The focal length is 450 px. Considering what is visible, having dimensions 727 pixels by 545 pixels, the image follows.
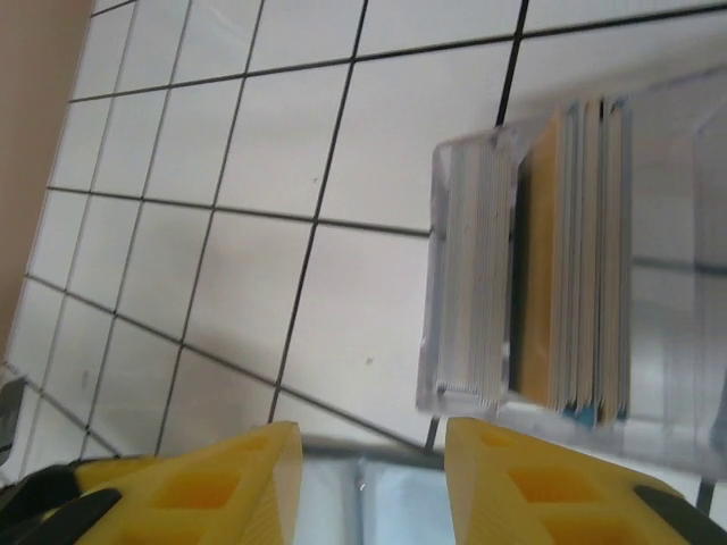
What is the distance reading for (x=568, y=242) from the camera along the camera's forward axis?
0.130 metres

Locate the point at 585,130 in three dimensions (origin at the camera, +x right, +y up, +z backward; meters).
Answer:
(0.067, 0.044, -0.134)

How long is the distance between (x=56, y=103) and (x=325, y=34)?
1.376 feet

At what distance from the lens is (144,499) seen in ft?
0.203

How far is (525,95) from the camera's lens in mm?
205

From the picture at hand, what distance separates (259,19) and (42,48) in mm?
370

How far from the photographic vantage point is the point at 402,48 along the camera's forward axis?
0.817ft

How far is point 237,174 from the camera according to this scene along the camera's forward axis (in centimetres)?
31.4

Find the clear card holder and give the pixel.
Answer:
(466,274)

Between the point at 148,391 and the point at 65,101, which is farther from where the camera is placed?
the point at 65,101

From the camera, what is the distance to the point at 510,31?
21.4 cm

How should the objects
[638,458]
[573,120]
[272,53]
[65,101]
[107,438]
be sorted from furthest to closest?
[65,101]
[107,438]
[272,53]
[638,458]
[573,120]

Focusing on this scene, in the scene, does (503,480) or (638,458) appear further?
(638,458)

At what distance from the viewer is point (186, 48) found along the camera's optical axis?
1.240 feet

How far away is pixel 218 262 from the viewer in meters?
0.311

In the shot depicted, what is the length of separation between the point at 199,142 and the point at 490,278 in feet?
0.941

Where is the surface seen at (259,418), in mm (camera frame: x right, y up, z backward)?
(-62, -85, -269)

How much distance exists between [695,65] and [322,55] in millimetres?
201
